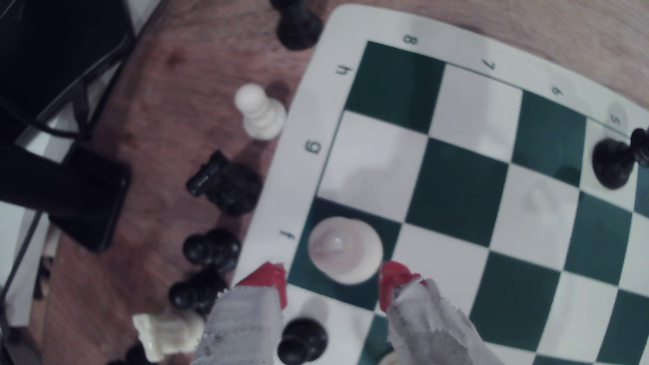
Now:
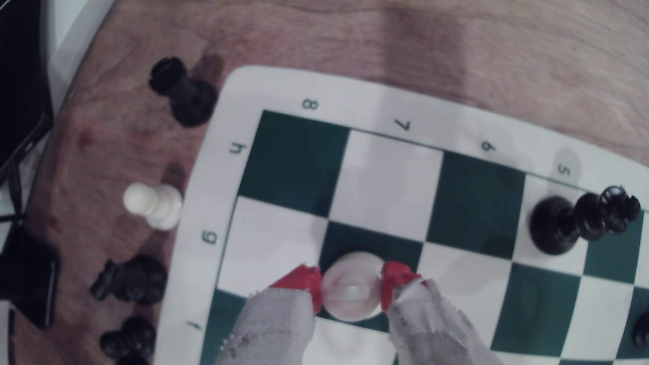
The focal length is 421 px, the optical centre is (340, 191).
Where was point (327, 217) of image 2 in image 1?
[426, 135]
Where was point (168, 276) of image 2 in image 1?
[263, 186]
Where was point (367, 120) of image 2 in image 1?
[460, 58]
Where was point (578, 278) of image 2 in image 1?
[630, 214]
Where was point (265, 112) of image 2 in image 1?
[369, 42]
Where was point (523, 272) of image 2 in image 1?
[587, 202]
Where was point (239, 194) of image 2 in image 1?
[346, 108]
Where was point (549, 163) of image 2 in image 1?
[604, 112]
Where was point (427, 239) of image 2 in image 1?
[512, 161]
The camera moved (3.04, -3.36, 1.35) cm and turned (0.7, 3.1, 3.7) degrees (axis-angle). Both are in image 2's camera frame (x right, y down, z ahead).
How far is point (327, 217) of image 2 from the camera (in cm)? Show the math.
Same point in image 1: (426, 135)
Lens distortion: small
With the camera's turn undone = (426, 135) rotated by (-0.7, -3.1, -3.7) degrees = (399, 136)
Disparity in y = 136 - 217 = -81 px
Pixels from centre = 136 - 191 = -55 px
Depth = (focal length × move down - pixels from centre × move ahead) / disparity = (421 × (-3.36) - (-55) × 1.35) / (-81) = (-1414.56 - (-74.25)) / (-81) = -1340.31 / (-81) = 16.5 cm
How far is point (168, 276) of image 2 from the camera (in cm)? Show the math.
Same point in image 1: (263, 186)
Lens distortion: too large to triangulate
Estimated depth ≈ 15.8 cm
